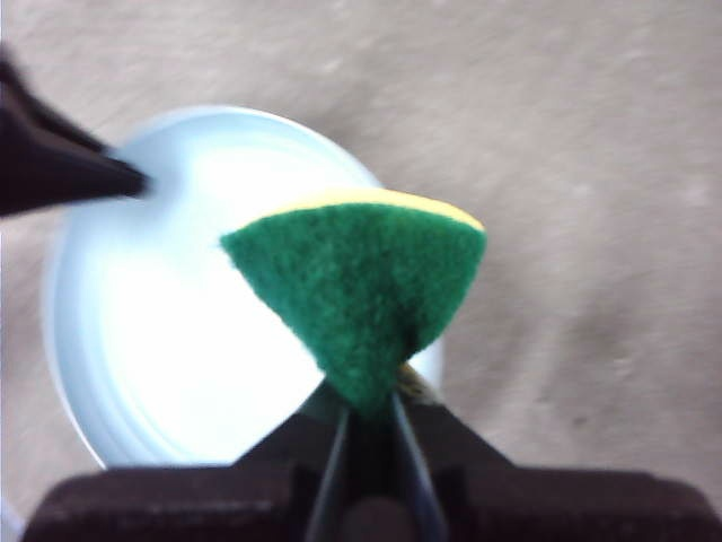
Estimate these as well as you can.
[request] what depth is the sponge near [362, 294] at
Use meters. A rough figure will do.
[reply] 0.10 m
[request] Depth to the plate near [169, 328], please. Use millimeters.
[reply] 269 mm
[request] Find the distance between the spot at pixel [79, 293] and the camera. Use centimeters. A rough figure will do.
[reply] 26 cm
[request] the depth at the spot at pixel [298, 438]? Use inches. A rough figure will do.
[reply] 3 in
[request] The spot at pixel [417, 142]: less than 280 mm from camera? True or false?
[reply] False
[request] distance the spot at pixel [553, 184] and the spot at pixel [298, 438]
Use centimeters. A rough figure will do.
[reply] 34 cm
